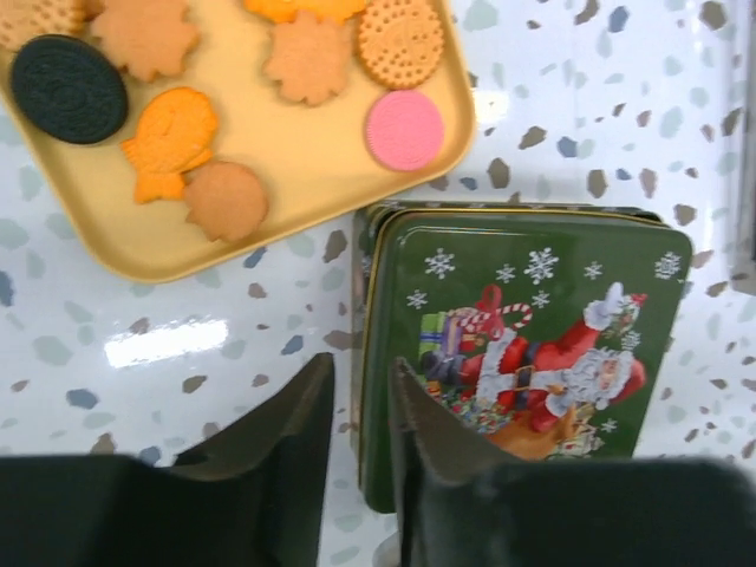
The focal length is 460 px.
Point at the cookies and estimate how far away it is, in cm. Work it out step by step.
Position in the image: (310, 57)
Edges: (272, 50), (349, 68)
Apparent size = sqrt((349 - 272)^2 + (68 - 50)^2) = 79 px
True size ≈ 4.1 cm
Distance from the camera = focal length * true size / apparent size = 460 * 4.1 / 79 = 23.9 cm
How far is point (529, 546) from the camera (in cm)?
3.0
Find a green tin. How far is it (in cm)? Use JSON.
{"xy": [532, 343], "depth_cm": 23.1}
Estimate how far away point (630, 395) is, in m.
0.25
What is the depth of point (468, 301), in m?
0.22
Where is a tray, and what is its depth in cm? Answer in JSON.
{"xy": [284, 154], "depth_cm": 25.0}
